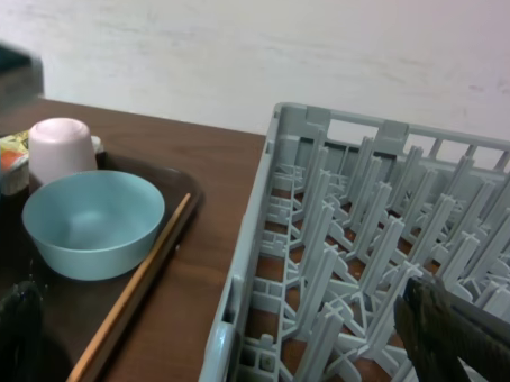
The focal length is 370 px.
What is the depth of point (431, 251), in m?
0.360
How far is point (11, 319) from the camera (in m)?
0.082
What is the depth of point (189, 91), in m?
0.606
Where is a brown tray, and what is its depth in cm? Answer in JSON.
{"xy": [3, 263], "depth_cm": 31.0}
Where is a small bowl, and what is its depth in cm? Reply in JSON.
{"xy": [93, 214], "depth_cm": 37.1}
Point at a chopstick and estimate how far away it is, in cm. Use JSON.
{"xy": [96, 347], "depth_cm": 24.7}
